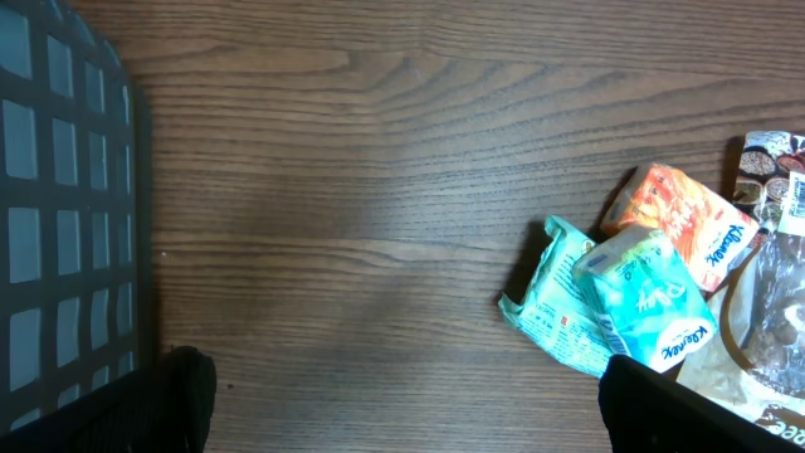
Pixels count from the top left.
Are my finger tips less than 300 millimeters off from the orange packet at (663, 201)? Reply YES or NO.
YES

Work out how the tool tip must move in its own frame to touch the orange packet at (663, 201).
right 161 millimeters; down 24 millimeters; forward 162 millimeters

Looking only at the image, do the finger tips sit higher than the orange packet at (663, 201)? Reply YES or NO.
NO

